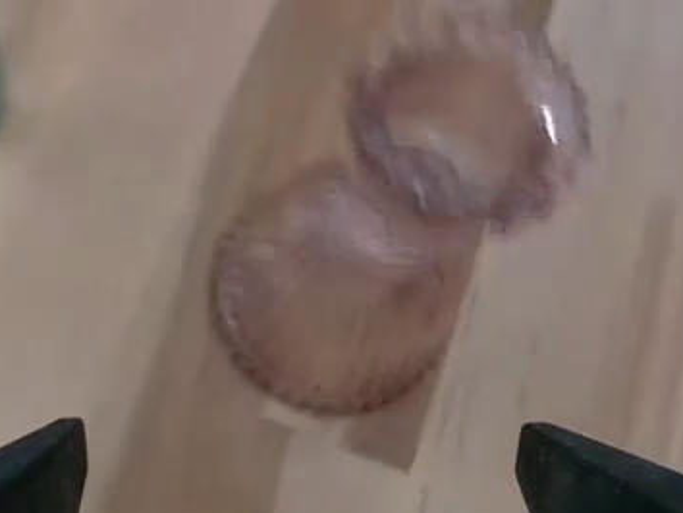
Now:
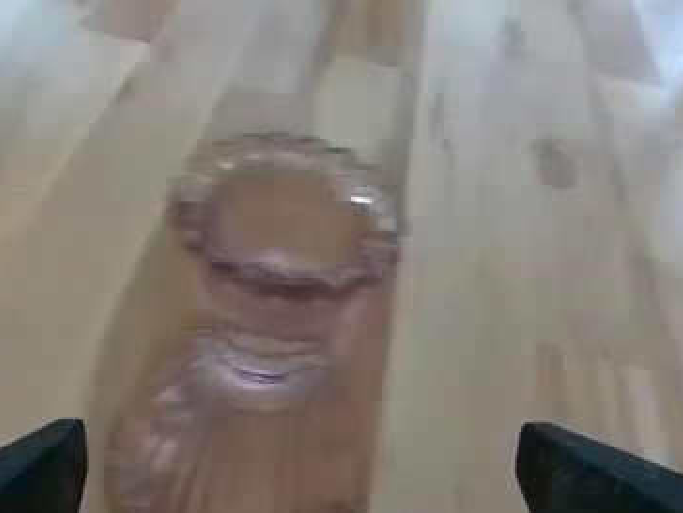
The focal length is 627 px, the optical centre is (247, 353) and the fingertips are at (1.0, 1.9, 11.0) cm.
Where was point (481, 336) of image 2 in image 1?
[598, 184]
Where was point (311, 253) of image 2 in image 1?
[472, 142]
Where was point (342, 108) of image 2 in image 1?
out of view
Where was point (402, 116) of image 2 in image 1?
out of view
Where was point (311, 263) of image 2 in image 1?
[469, 152]
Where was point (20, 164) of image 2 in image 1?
out of view
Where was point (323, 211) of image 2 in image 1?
[501, 107]
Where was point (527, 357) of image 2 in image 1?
[640, 214]
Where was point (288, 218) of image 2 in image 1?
[460, 104]
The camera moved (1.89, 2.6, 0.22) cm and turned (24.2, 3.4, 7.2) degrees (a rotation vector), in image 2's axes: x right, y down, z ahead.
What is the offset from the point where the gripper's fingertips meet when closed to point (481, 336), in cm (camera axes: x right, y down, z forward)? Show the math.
Match in image 1: (598, 184)
Lens distortion: small
Without the rotation = (598, 184) rotated by (-24.2, -3.4, -7.2) degrees = (533, 416)
Parallax in y = 416 − 336 = 80 px
Pixels from centre = 416 − 353 = 63 px
Depth = (focal length × move down − pixels from centre × move ahead) / parallax = (627 × 2.6 − 63 × 0.22) / 80 = (1630.2 − 13.86) / 80 = 1616.34 / 80 = 20.2 cm
Right of the camera = (x − centre x) × depth / focal length = (481 − 247) × 20.2 / 627 = 7.5 cm
Down from the camera = (y − centre y) × depth / focal length = (336 − 353) × 20.2 / 627 = -0.5 cm
Offset = (right, down, depth) − fingertips = (7.5, -0.5, 20.2) − (1.0, 1.9, 11.0) = (6.5, -2.4, 9.2) cm
Between the fingers? no
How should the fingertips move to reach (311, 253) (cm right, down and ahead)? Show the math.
Match in image 1: (472, 142)
Lens distortion: small
Without the rotation = (472, 142) rotated by (-24.2, -3.4, -7.2) degrees = (410, 393)
Parallax in y = 393 − 253 = 140 px
Pixels from centre = 393 − 353 = 40 px
Depth = (focal length × move down − pixels from centre × move ahead) / parallax = (627 × 2.6 − 40 × 0.22) / 140 = (1630.2 − 8.8) / 140 = 1621.4 / 140 = 11.6 cm
Right of the camera = (x − centre x) × depth / focal length = (311 − 247) × 11.6 / 627 = 1.2 cm
Down from the camera = (y − centre y) × depth / focal length = (253 − 353) × 11.6 / 627 = -1.9 cm
Offset = (right, down, depth) − fingertips = (1.2, -1.9, 11.6) − (1.0, 1.9, 11.0) = (0.2, -3.8, 0.6) cm
Between the fingers? no
